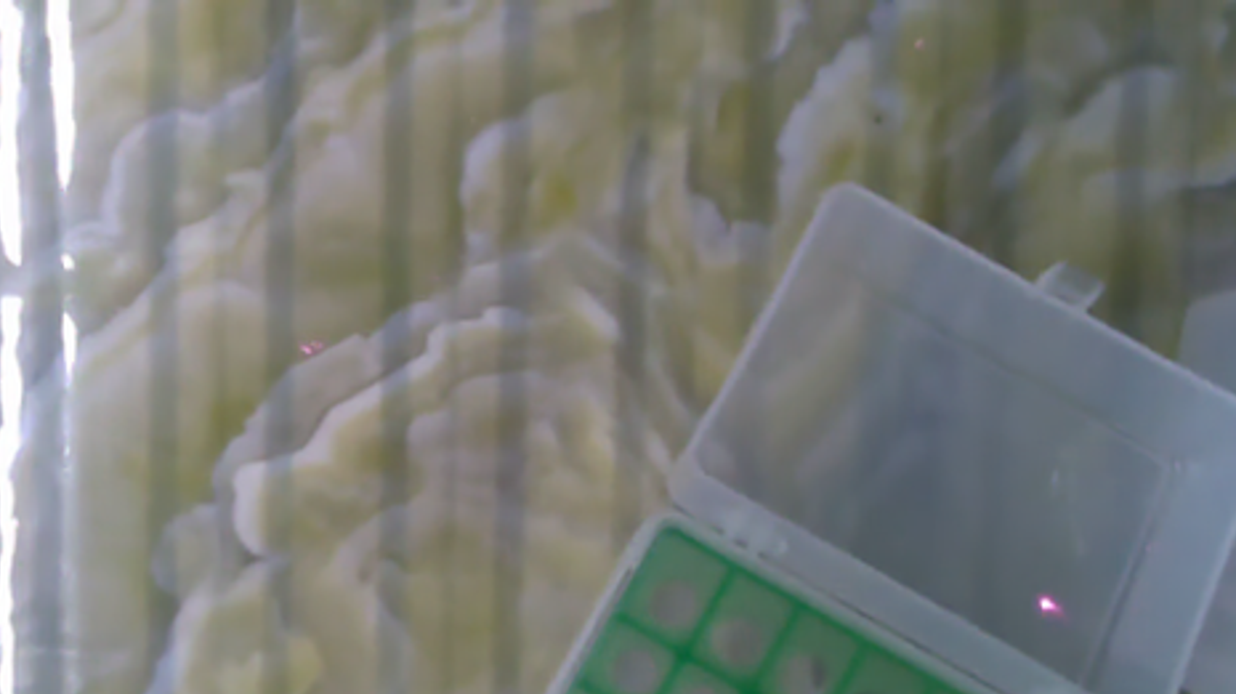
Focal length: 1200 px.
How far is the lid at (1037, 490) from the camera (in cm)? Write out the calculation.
Actual size ≈ 15.3 cm
Edges: (752, 334), (1210, 586)
Size in pixels = √((1210 − 752)² + (586 − 334)²) = 523 px
Depth = focal length × actual size ÷ size in pixels = 1200 × 15.3 ÷ 523 = 35.1 cm
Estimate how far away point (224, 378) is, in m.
0.404
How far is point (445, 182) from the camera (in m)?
0.396
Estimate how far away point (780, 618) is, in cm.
26.7
